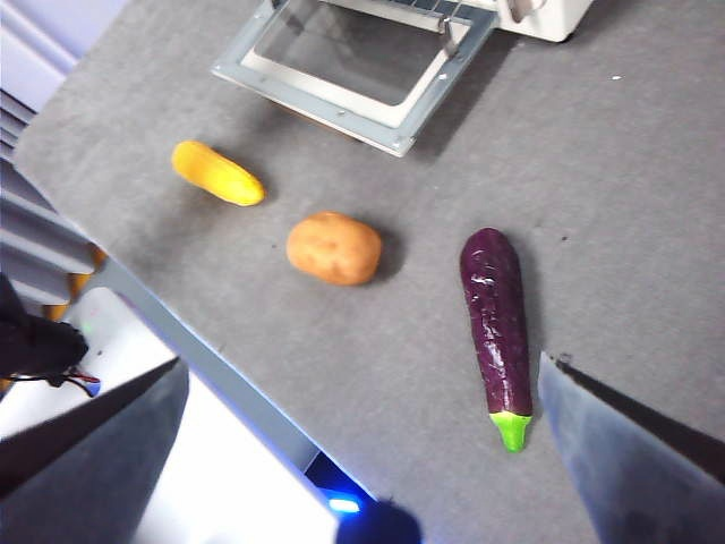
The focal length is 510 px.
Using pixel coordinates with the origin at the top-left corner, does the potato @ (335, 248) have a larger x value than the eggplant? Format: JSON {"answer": "no"}
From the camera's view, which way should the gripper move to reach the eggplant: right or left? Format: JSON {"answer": "right"}
